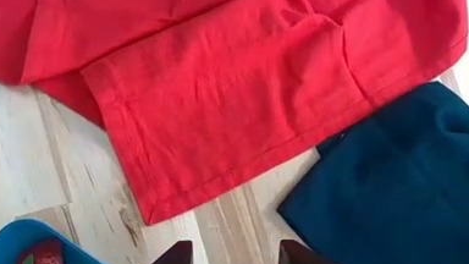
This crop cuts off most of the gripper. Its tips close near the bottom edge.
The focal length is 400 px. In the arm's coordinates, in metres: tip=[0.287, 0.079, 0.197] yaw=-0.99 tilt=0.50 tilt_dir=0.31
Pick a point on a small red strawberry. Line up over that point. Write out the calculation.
Small red strawberry: pixel (47, 262)
Spot straight below the gripper: (180, 244)
Error right in the image ~ -0.093 m
Error up in the image ~ -0.012 m
Image right, in the arm's axes = (cos(yaw), sin(yaw)) = (cos(-0.99), sin(-0.99)) = (0.549, -0.836)
Image up, in the arm's axes = (-sin(yaw), cos(yaw)) = (0.836, 0.549)
Move = error right * image right + error up * image up = -0.093 * (0.549, -0.836) + (-0.012) * (0.836, 0.549) = (-0.061, 0.071) m
New position = tip + move = (0.287, 0.079) + (-0.061, 0.071) = (0.226, 0.150) m
Length of the move = sqrt((-0.061)**2 + 0.071**2) = 0.094 m
Lined up before the move (within 0.02 m)? 0.094 >= 0.02, so no
